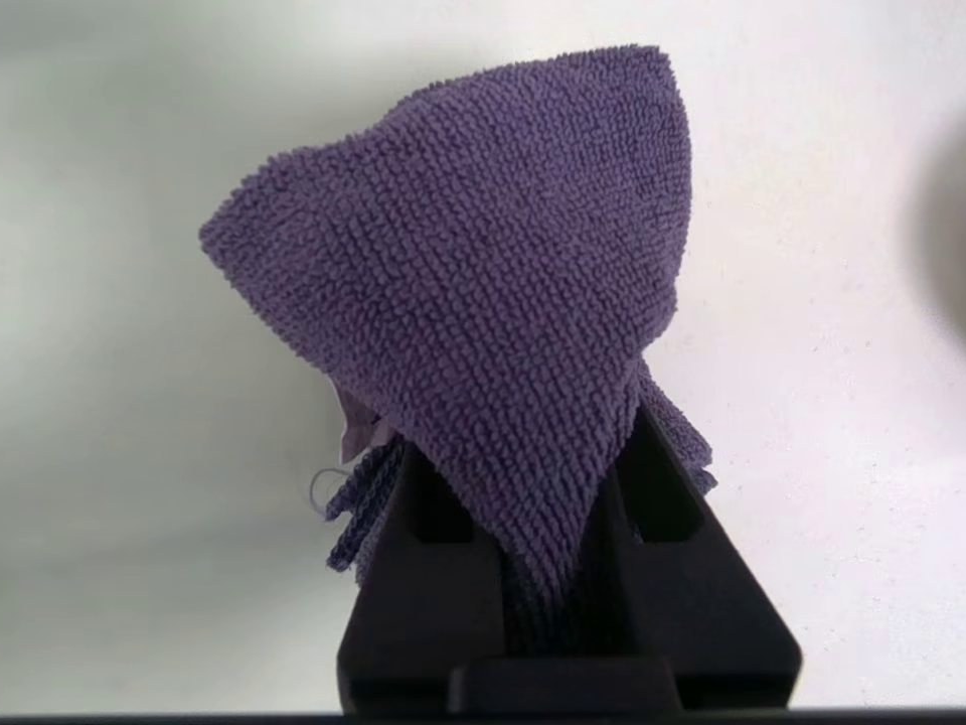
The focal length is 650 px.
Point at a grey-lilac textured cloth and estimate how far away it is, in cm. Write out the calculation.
Pixel: (450, 248)
Edges: (411, 95), (585, 519)
Apparent size = sqrt((585 - 411)**2 + (519 - 95)**2) = 458 px
Physical size ~ 6.3 cm
Depth = focal length * physical size / apparent size = 650 * 6.3 / 458 = 8.9 cm
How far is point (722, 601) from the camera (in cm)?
6.9
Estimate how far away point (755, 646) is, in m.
0.064
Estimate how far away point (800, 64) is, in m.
0.167
